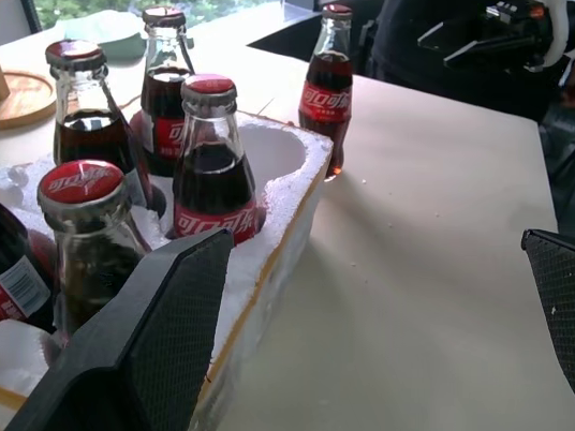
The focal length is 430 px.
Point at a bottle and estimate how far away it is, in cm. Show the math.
Pixel: (326, 93)
Edges: (304, 89), (351, 93)
Span in pixels = sqrt((351 - 304)^2 + (93 - 89)^2) = 47 px
Physical span: about 4.5 cm
Depth = focal length * physical span / span in pixels = 430 * 4.5 / 47 = 41.2 cm
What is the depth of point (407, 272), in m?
0.377
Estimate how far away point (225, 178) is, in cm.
23.4
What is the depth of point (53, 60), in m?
0.216
